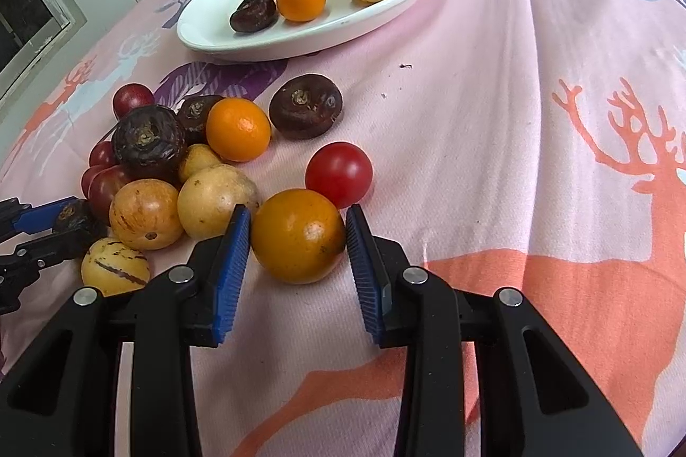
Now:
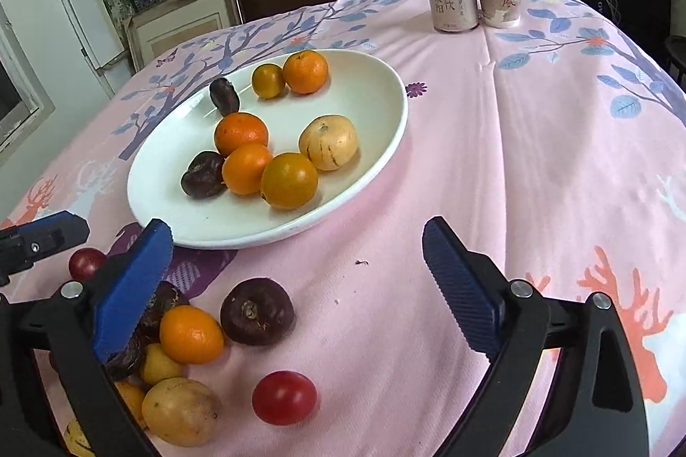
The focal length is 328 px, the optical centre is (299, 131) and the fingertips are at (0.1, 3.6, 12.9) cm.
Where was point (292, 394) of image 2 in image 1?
[347, 164]
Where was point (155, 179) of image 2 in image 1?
[204, 24]
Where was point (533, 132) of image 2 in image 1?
out of view
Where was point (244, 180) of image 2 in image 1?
[297, 2]
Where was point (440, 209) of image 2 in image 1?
[476, 30]
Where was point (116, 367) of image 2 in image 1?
[153, 159]
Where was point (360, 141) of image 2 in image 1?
out of view
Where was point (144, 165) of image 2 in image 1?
[192, 14]
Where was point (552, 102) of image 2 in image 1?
out of view
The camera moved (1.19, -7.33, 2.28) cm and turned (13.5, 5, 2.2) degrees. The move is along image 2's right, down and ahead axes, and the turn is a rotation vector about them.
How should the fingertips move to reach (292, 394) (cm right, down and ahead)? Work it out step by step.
Same point in image 1: (347, 164)
Lens distortion: too large to triangulate
Depth ≈ 10.8 cm
Right of the camera ≈ -0.3 cm
Down from the camera ≈ 11.4 cm
Offset = (right, down, depth) − fingertips = (-0.3, 11.4, 10.8) − (0.1, 3.6, 12.9) = (-0.4, 7.8, -2.1) cm
Between the fingers? no
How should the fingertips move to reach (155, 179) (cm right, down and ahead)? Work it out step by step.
Same point in image 1: (204, 24)
Lens distortion: too large to triangulate
Depth ≈ 28.1 cm
Right of the camera ≈ -13.3 cm
Down from the camera ≈ 4.5 cm
Offset = (right, down, depth) − fingertips = (-13.3, 4.5, 28.1) − (0.1, 3.6, 12.9) = (-13.4, 0.9, 15.2) cm
Between the fingers? no
